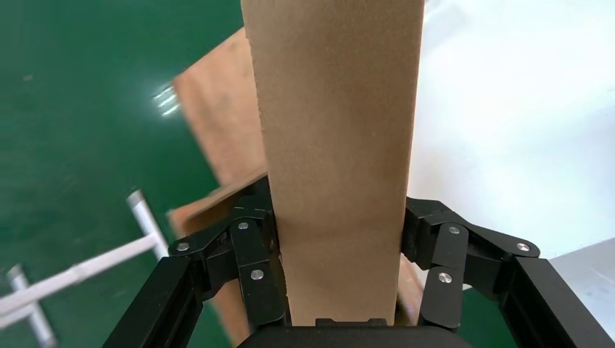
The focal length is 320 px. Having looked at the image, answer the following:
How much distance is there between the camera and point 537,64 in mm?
510

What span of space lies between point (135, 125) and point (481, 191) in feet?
2.70

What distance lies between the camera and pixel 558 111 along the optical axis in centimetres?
52.0

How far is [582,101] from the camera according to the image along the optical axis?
510 millimetres

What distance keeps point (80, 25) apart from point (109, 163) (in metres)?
0.35

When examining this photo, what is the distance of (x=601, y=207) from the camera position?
53.6 centimetres

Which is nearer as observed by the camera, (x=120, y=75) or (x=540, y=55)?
(x=540, y=55)

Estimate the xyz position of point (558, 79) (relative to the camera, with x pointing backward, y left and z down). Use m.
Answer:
(-0.509, -0.408, -0.161)

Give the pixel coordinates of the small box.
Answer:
(333, 145)

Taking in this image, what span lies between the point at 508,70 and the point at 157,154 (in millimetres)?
795

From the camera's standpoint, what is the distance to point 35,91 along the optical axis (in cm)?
84.6

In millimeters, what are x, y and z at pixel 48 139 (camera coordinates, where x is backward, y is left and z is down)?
(-867, 720, -106)

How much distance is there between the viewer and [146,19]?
2.472 ft

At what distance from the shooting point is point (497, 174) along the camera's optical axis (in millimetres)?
560

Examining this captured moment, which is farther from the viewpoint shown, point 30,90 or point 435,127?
point 30,90

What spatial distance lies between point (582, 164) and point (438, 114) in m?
0.25

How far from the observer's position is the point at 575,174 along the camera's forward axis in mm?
534
